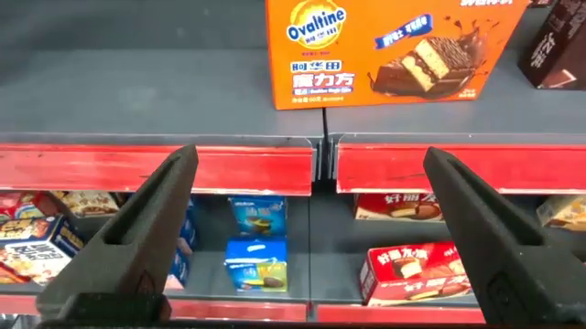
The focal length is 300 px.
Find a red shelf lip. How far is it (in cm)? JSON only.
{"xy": [248, 169], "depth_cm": 24.0}
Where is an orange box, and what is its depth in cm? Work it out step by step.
Location: (388, 51)
Edges: (269, 54), (500, 54)
Size in pixels = 500 - 269 = 231 px
Actual size ≈ 17.2 cm
Distance from the camera = focal length · actual size / size in pixels = 300 · 17.2 / 231 = 22.3 cm
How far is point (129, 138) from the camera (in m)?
0.239
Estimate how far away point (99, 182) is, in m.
0.253
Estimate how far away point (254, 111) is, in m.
0.255
